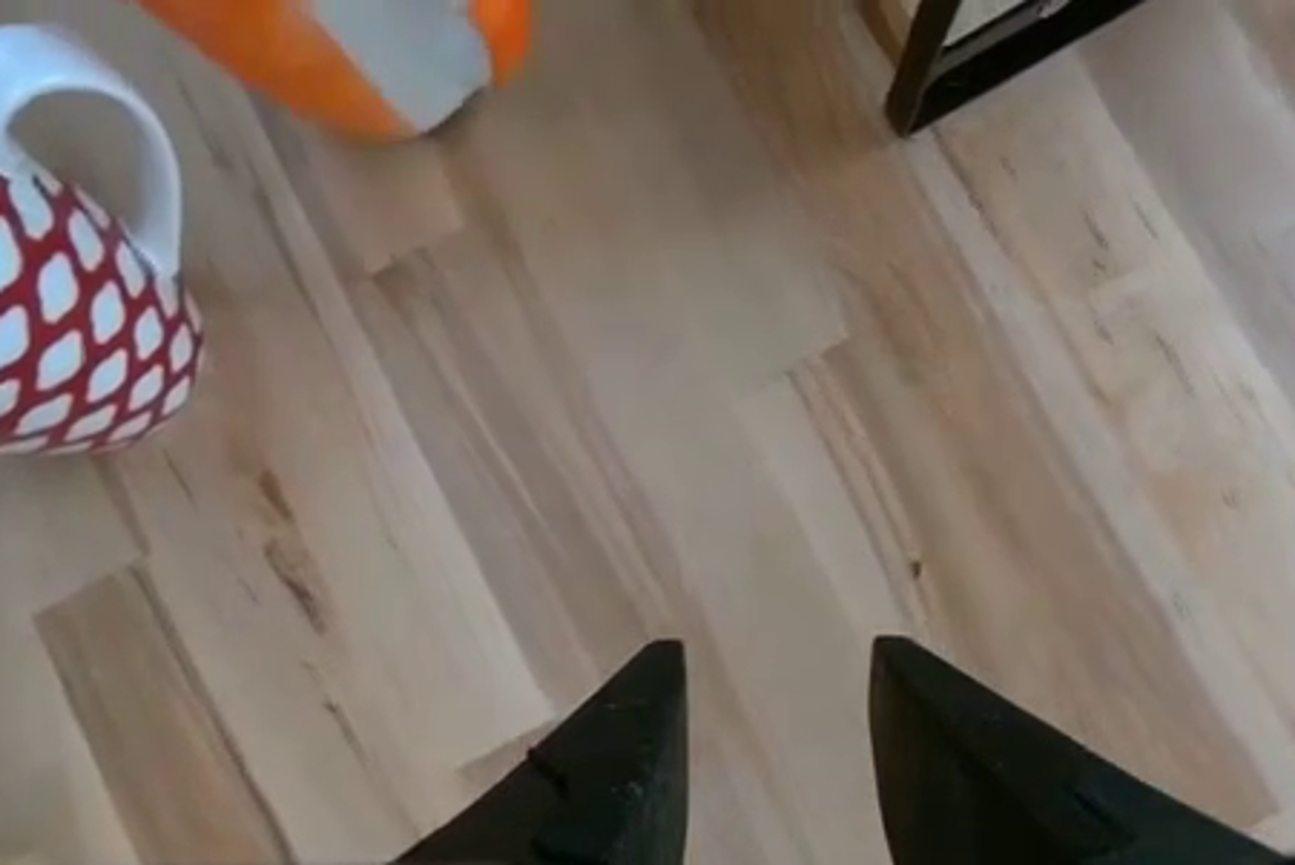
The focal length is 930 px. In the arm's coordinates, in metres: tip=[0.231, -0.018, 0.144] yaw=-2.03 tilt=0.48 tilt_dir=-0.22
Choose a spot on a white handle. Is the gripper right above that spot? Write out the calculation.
White handle: pixel (27, 61)
Going straight down, the gripper lands at: (806, 644)
Gap right in the image ≈ -0.160 m
Gap up in the image ≈ 0.123 m
Image right, in the arm's axes = (cos(yaw), sin(yaw)) = (cos(-2.03), sin(-2.03)) = (-0.443, -0.896)
Image up, in the arm's axes = (-sin(yaw), cos(yaw)) = (0.896, -0.443)
Move = gap right × image right + gap up × image up = -0.160 × (-0.443, -0.896) + 0.123 × (0.896, -0.443) = (0.181, 0.089) m
Target = tip + move = (0.231, -0.018) + (0.181, 0.089) = (0.412, 0.071) m
Distance to move = √(0.181² + 0.089²) = 0.202 m
Lined up (within 0.02 m)? 0.202 ≥ 0.02, so no
